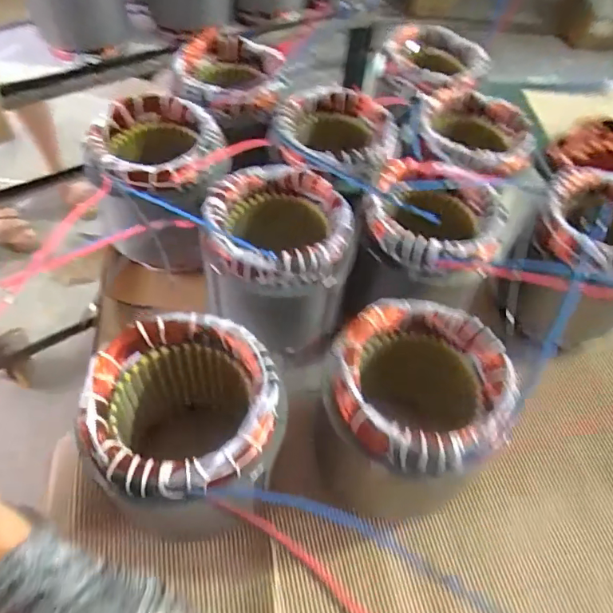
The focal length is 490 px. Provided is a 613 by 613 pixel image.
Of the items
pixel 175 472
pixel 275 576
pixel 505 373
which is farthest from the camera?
pixel 275 576

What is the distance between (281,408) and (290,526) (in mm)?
147

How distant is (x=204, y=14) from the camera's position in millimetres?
1182

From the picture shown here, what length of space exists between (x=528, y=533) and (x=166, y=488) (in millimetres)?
340

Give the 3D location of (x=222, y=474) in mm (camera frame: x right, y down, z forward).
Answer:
(-57, 113, 327)

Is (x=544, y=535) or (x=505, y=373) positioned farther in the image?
(x=544, y=535)

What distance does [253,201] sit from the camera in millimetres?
515

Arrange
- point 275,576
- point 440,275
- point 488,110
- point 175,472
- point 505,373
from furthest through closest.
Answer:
point 488,110, point 440,275, point 275,576, point 505,373, point 175,472

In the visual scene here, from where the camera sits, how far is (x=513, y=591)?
0.43 meters

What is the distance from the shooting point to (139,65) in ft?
2.72

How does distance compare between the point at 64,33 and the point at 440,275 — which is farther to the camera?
the point at 64,33

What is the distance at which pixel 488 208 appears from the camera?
1.634 feet

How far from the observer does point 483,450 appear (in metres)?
0.35

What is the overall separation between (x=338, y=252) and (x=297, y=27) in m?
0.74

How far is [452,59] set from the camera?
73.0cm

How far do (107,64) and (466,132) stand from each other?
0.60 metres

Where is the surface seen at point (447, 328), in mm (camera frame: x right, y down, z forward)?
(119, 19, 413)

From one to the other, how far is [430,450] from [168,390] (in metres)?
0.25

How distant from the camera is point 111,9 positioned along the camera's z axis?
92.9 centimetres

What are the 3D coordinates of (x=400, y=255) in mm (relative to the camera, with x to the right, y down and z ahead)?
(90, -49, 466)

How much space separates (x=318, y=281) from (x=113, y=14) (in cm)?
81.3

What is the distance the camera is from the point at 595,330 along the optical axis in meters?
0.57
